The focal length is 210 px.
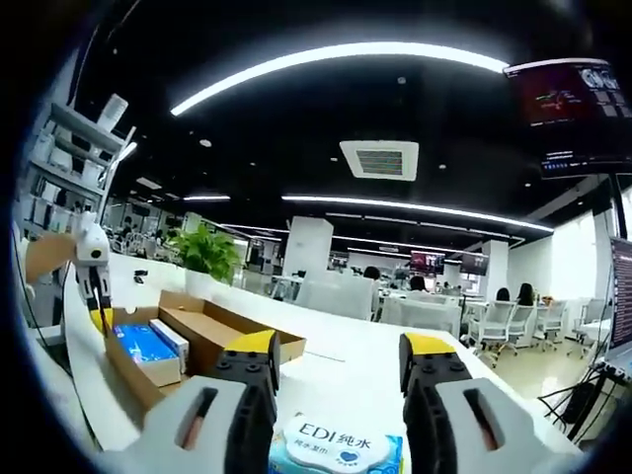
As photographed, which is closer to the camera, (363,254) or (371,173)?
(371,173)

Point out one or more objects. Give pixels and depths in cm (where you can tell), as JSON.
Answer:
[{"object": "green plant", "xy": [210, 262], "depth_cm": 78.1}, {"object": "box", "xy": [188, 337], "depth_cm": 27.9}, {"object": "blue pack", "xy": [143, 343]}, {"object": "wipes pack", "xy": [339, 446]}]

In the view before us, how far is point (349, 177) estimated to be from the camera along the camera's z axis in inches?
131.45

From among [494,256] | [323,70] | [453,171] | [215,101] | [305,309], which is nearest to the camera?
[305,309]

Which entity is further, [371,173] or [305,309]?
[371,173]

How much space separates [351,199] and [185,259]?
137.96 inches

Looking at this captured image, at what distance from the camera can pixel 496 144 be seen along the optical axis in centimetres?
177.0

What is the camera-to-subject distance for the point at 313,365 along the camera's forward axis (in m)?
0.45

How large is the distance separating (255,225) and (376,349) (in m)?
4.75

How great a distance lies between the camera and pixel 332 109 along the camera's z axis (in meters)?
2.02

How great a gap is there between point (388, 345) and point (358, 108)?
87.85 inches

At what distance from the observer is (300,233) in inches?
210.43

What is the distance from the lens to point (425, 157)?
2463 millimetres

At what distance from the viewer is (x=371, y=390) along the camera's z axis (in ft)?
1.16

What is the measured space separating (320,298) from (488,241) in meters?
5.42

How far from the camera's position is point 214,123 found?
2.32 metres

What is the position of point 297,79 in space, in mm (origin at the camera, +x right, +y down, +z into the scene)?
(-359, -1654, 1638)

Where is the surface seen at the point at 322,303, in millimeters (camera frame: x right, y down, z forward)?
(-65, 396, 1270)
